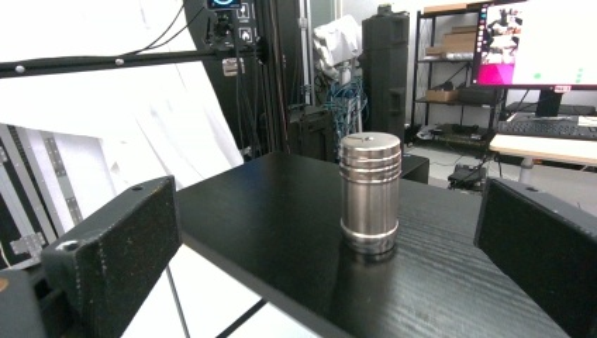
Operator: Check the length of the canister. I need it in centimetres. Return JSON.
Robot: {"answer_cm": 8.6}
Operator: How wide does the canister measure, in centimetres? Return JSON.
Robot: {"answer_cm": 3.7}
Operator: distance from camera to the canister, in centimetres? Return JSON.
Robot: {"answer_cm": 20.1}
